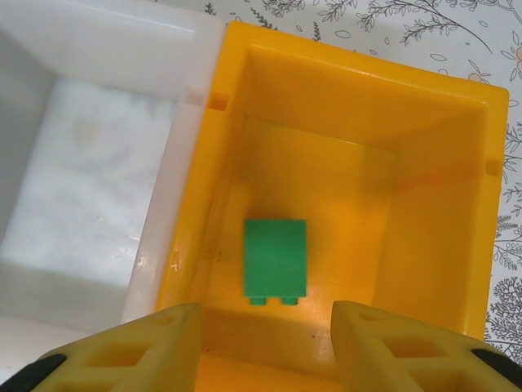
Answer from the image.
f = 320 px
[INFO] the yellow bin at column 457, row 204 to the green lego at column 277, row 260 straight line (centimeters): 8.4
[INFO] camera depth of the green lego at column 277, row 260 (centimeters): 15.5
[INFO] width across the green lego at column 277, row 260 (centimeters): 3.1
[INFO] depth to the yellow bin at column 457, row 204 (centimeters): 13.6
